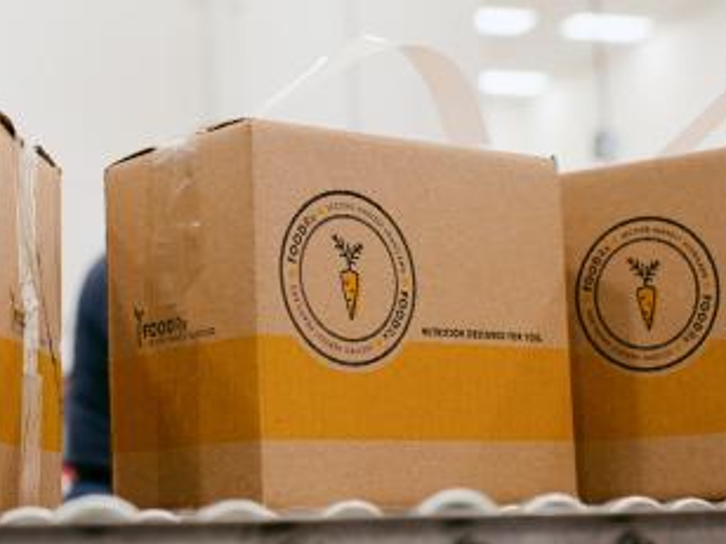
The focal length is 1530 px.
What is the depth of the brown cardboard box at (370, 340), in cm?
79.2
